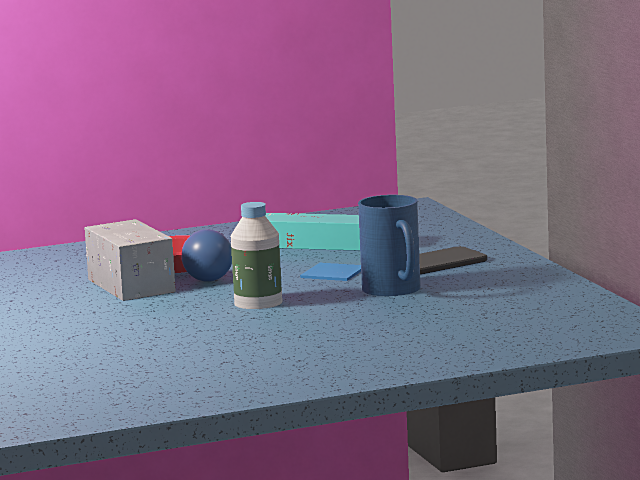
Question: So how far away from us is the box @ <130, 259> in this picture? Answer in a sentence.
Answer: It's roughly 2.99 m from the lens.

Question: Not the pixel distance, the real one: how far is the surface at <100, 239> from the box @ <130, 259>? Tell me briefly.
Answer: Roughly 0.07 m.

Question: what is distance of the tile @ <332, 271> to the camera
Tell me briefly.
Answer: Looks like 3.07 m.

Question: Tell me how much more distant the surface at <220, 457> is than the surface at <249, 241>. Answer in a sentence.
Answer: It's 0.71 m deeper.

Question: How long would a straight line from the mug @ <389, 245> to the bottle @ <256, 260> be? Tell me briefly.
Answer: 0.17 m or so.

